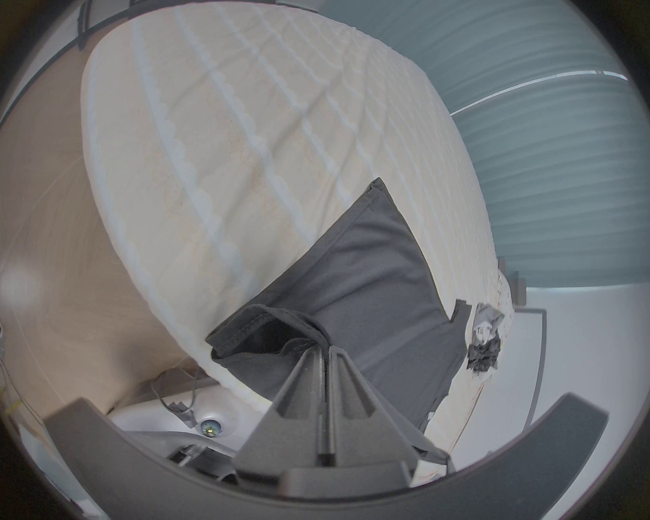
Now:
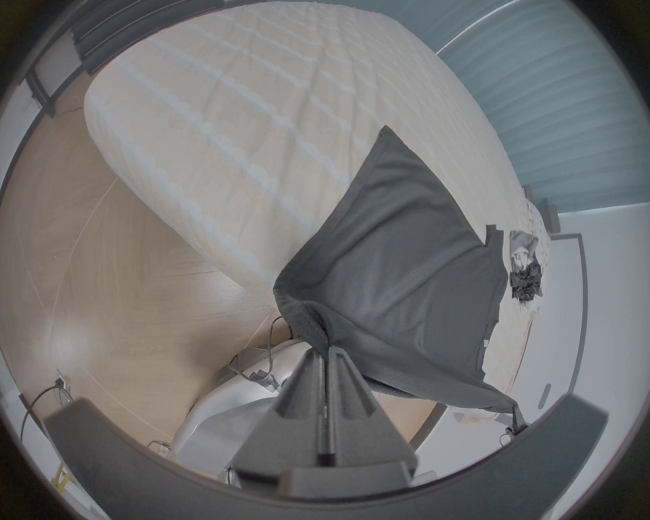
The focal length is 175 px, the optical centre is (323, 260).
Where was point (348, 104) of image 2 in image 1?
[345, 142]
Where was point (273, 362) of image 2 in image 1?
[196, 396]
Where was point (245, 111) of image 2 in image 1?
[218, 118]
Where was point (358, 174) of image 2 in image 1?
[329, 231]
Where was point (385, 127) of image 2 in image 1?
[378, 180]
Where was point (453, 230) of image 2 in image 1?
[422, 307]
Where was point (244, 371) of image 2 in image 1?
[165, 397]
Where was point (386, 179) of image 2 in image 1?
[361, 242]
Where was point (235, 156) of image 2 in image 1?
[182, 173]
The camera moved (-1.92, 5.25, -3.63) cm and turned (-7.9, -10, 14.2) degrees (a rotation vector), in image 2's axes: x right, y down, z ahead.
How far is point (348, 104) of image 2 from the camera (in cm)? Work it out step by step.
In image 1: (345, 142)
Lens distortion: too large to triangulate
Depth ≈ 22.1 cm
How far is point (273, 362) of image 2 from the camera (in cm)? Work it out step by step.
In image 1: (196, 396)
Lens distortion: too large to triangulate
Depth ≈ 35.0 cm
